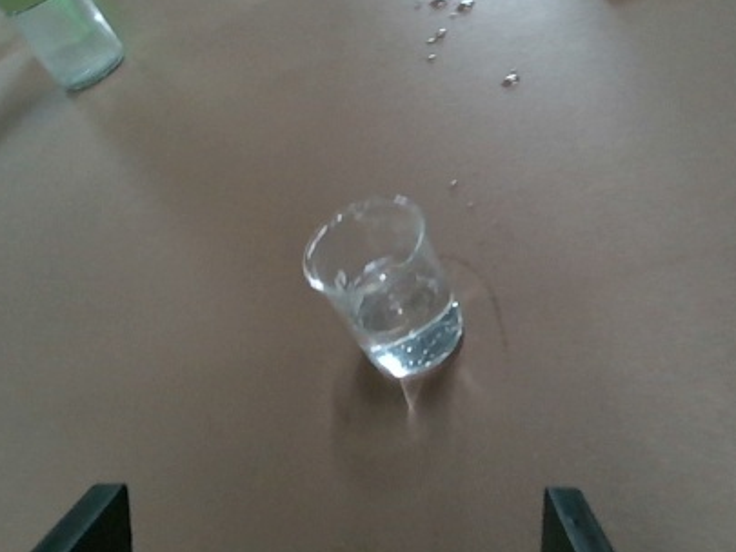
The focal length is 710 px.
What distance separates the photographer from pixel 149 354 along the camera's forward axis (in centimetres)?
36.4

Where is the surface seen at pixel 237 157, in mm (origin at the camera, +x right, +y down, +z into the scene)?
(-87, -79, 468)

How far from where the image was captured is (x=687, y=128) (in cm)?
32.6

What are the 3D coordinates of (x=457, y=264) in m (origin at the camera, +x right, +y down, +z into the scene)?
(0.041, -0.006, 0.324)

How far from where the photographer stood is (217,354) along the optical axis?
1.130 ft

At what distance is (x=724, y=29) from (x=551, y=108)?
101mm

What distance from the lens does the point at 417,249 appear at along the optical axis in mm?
264

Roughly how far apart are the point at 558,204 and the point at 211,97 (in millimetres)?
323

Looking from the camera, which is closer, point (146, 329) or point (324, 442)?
point (324, 442)

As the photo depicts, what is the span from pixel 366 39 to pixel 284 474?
13.70 inches

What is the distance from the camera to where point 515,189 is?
0.342m

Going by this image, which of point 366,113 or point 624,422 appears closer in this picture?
point 624,422

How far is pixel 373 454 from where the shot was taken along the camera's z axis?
0.273 m

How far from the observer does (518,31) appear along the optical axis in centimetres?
44.3

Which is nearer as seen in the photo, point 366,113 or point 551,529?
point 551,529

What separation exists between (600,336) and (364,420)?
9.9 centimetres

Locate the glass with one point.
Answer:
(386, 287)

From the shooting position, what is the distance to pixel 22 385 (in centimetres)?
38.7
